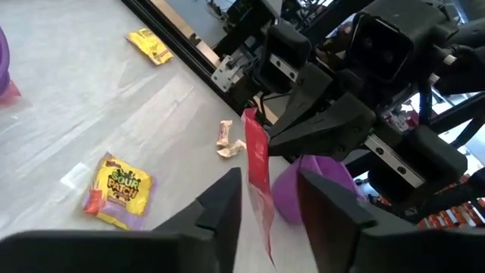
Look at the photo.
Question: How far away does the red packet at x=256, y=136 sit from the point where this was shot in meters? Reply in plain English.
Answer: 0.147 meters from the camera.

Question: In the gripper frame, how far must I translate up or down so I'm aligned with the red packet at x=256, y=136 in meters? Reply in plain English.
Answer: Offset is 0.006 meters up.

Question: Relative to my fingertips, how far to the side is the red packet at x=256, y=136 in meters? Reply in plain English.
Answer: From here, 0.003 meters to the left.

